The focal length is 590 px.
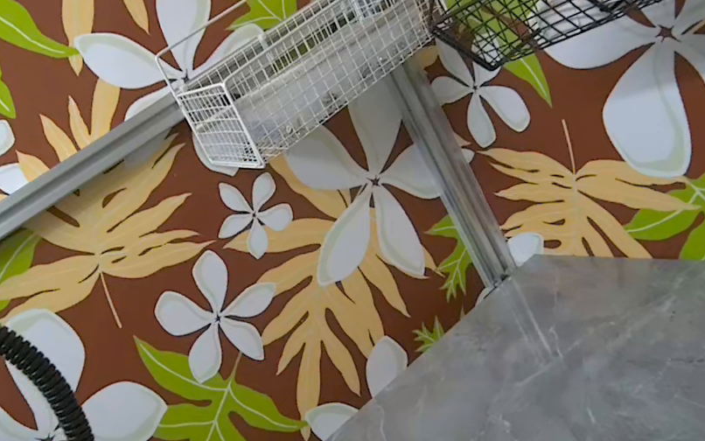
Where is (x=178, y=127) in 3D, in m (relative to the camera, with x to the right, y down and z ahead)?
(-0.207, -0.101, 0.682)

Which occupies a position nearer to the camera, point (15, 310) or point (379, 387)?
point (15, 310)

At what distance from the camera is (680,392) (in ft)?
1.648

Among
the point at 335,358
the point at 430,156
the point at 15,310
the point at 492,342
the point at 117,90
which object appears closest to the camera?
the point at 15,310

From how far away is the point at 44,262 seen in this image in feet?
1.971

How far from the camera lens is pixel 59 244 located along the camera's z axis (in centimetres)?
60.9

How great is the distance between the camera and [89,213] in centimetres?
62.7

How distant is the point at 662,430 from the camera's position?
1.565ft

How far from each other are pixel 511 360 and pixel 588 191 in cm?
19.9

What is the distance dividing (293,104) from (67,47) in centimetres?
27.0

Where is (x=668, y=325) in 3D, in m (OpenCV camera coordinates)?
(0.278, 0.092, 0.576)

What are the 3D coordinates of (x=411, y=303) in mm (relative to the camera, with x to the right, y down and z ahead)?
(76, 110, 833)

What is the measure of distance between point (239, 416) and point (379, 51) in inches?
16.89

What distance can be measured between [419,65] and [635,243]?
1.068 ft

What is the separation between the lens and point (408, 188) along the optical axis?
2.744ft

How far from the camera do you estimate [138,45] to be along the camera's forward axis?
66.1 cm

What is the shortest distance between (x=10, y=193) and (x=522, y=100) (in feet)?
1.869

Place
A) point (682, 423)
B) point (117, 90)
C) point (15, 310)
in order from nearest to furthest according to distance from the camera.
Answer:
point (682, 423)
point (15, 310)
point (117, 90)

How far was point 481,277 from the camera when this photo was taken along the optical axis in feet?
2.918

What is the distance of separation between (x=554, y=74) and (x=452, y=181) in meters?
0.215

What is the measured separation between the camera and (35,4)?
1.996 ft

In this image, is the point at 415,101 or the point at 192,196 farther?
the point at 415,101
